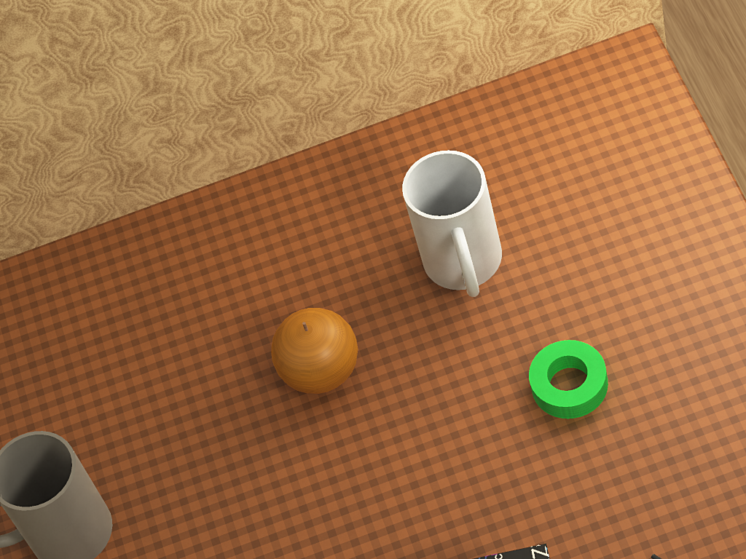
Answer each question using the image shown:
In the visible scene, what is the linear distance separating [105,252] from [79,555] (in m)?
0.296

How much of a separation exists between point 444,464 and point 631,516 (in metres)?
0.154

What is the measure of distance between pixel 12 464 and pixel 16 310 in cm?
21.5

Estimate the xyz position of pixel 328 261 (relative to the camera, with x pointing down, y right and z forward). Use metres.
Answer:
(-0.015, -0.038, 1.861)

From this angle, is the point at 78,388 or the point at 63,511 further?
the point at 78,388

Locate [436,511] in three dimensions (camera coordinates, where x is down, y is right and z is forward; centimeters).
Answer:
(18.0, 4.9, 171.6)

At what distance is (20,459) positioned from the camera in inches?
67.54

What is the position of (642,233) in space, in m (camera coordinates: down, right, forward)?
(-0.038, 0.221, 1.822)

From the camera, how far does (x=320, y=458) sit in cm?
175.9

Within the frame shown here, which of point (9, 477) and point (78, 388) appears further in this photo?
point (78, 388)

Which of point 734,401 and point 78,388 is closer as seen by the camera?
point 734,401

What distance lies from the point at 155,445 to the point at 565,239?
37.6cm

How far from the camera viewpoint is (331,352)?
1746 mm

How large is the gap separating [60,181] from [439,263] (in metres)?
0.331

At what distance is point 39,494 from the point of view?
176.1 cm

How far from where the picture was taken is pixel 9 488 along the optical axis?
67.63 inches

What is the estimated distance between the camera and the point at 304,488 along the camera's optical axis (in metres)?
1.747

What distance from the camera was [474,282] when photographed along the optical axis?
5.748 feet

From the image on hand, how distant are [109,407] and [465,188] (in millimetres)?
342

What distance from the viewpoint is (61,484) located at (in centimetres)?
176.4

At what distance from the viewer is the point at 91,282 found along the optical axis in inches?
74.52
